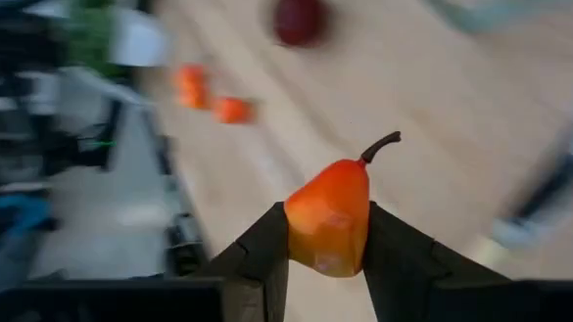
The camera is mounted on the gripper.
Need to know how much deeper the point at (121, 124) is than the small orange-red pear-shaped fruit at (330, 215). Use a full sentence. Subtracting the depth of the small orange-red pear-shaped fruit at (330, 215) from that of the point at (121, 124) gives 58.9 centimetres.
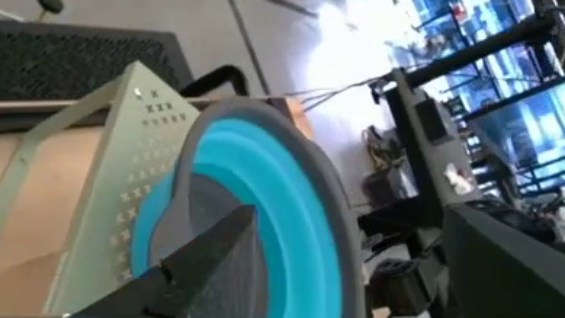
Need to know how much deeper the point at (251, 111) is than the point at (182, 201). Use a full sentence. Subtracting the depth of the point at (182, 201) from that of the point at (251, 111) gives 9.8 centimetres.
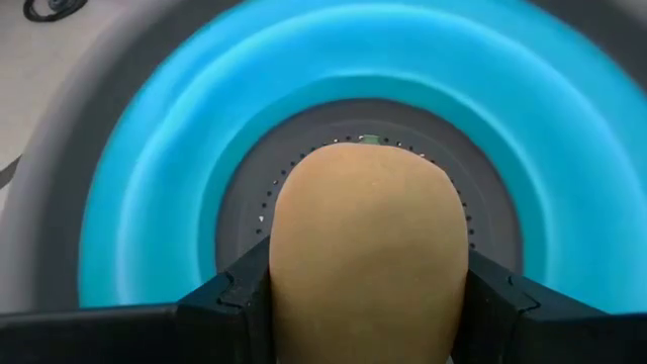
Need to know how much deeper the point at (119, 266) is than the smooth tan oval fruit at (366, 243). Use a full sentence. Subtracting the depth of the smooth tan oval fruit at (366, 243) from that of the point at (119, 266) gives 3.8 centimetres.
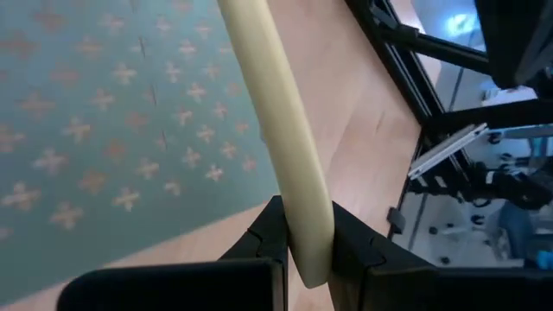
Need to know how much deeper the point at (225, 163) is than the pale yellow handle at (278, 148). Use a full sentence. Subtracting the depth of the pale yellow handle at (278, 148) from that of the point at (225, 163) gives 21.6 centimetres.
